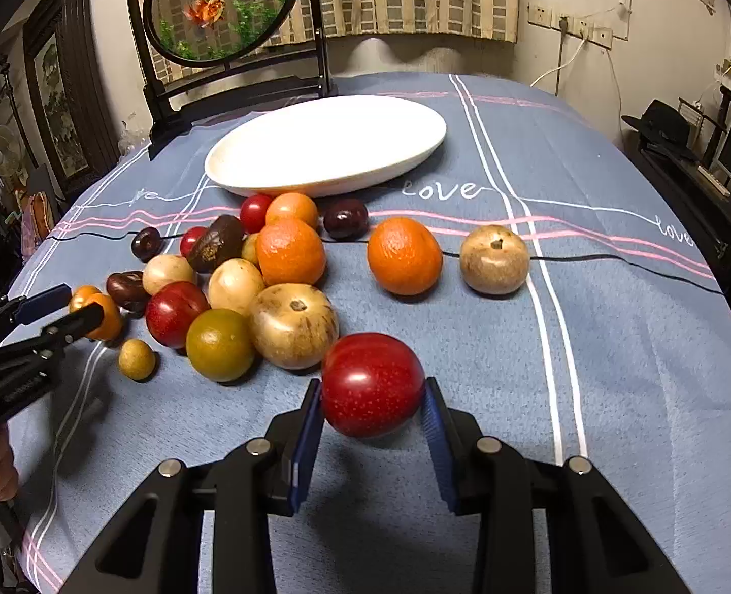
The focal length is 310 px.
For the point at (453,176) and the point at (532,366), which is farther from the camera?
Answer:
the point at (453,176)
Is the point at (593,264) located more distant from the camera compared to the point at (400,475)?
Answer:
yes
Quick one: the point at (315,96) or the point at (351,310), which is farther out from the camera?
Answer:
the point at (315,96)
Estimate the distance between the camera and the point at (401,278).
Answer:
16.0cm
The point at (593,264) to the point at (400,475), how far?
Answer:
17.5cm
